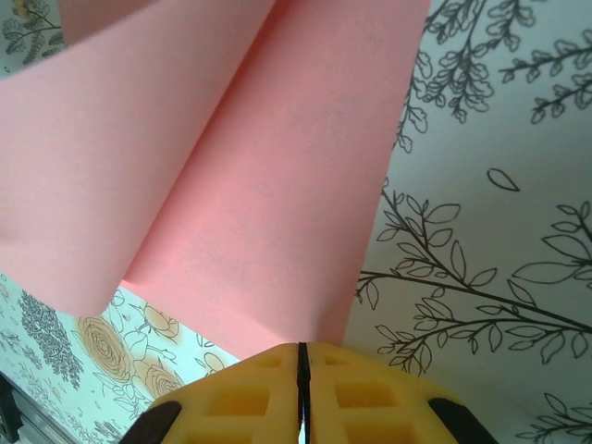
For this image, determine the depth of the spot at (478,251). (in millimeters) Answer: 67 mm.
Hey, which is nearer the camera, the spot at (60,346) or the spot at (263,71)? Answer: The spot at (263,71).
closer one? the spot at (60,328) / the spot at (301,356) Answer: The spot at (301,356).
